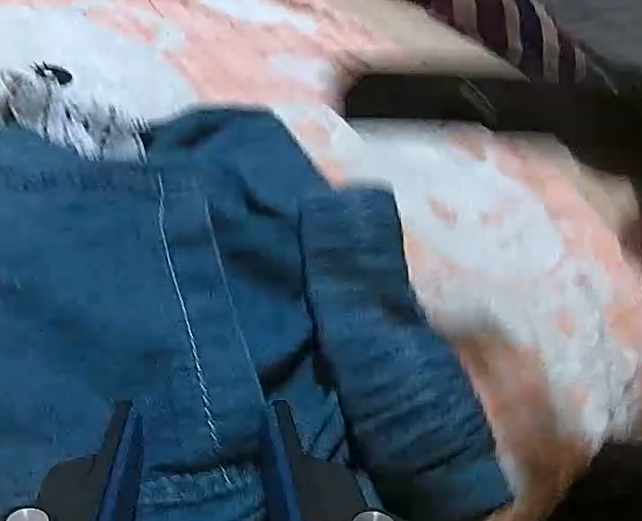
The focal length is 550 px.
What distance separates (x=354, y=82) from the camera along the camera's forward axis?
140mm

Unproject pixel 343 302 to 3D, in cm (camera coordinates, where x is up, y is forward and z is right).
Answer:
(-1.4, 18.0, 0.7)

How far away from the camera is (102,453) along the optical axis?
8.9 cm

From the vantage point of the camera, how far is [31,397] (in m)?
0.116

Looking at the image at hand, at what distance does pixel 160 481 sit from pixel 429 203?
0.283 metres

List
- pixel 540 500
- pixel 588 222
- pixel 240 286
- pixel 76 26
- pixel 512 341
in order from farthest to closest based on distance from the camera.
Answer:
pixel 588 222 > pixel 76 26 > pixel 512 341 > pixel 540 500 > pixel 240 286

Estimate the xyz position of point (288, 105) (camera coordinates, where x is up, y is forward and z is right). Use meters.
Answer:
(0.112, 0.389, -0.021)

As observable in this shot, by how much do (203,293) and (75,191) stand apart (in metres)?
0.055

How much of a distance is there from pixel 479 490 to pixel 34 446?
150mm

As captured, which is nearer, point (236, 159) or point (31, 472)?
point (31, 472)

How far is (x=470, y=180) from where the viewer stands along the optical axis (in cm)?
42.4

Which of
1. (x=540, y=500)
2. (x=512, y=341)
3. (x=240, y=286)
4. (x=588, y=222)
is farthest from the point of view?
(x=588, y=222)

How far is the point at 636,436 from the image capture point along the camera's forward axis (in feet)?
1.132

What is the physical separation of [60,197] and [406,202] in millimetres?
232

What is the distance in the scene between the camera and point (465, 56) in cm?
88.0

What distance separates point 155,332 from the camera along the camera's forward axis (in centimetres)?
13.5

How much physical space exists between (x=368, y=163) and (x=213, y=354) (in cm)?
25.3

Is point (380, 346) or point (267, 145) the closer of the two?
point (380, 346)

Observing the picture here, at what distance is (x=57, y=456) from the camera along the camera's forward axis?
10.9 centimetres

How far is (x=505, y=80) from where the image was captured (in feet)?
0.401

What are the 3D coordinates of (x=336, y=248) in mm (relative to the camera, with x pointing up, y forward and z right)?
(4, 189, 5)
